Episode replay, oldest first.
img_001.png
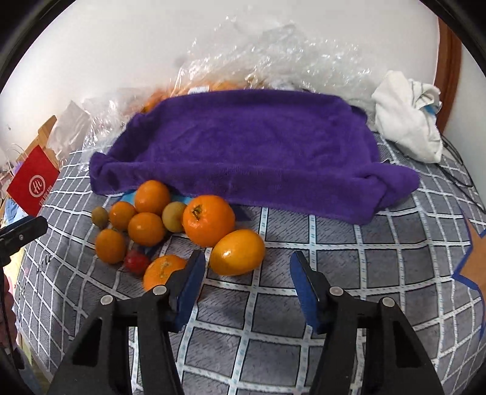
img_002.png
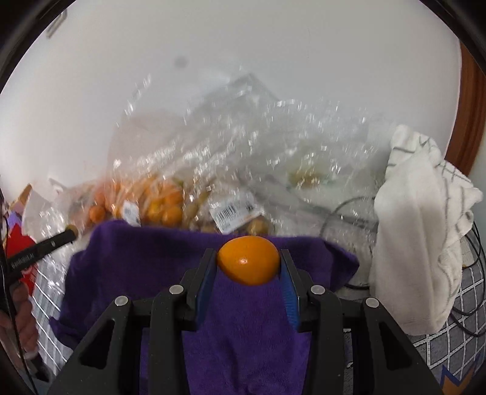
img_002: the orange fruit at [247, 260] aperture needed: 3.7 centimetres
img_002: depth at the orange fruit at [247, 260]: 9.9 centimetres
